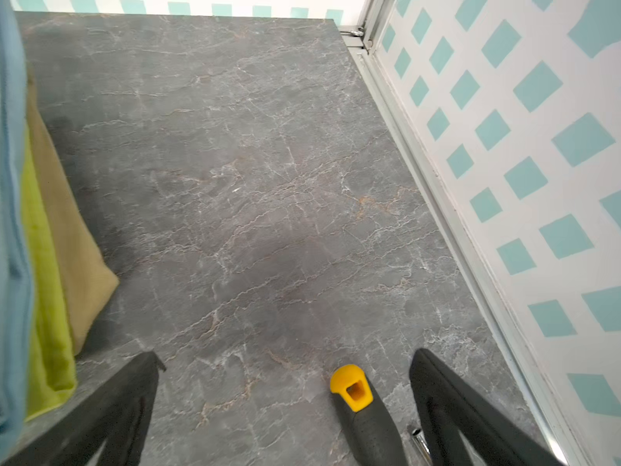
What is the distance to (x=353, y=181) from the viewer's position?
28.3 cm

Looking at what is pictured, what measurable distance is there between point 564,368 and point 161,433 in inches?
13.83

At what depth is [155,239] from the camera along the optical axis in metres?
0.207

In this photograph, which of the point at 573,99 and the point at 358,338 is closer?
the point at 358,338

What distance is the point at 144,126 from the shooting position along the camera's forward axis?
0.250 m

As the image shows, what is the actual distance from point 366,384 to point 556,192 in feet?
0.787

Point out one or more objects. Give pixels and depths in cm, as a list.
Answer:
- yellow-tipped dark stem (351, 387): 18.1 cm

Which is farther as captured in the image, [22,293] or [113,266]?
[113,266]

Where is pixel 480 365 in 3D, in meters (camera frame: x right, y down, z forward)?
(0.138, 0.102, 0.234)

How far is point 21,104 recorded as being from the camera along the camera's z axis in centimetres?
13.9

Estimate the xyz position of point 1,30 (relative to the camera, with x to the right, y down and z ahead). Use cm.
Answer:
(-18.7, -11.4, 13.5)

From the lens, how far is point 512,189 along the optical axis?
0.296 m

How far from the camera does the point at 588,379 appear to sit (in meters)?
0.261

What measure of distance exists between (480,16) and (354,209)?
0.244 metres

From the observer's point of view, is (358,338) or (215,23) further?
(215,23)

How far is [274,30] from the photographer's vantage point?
36.7 centimetres

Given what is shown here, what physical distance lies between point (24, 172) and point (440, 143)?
1.403 feet

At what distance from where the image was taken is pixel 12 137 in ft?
0.420
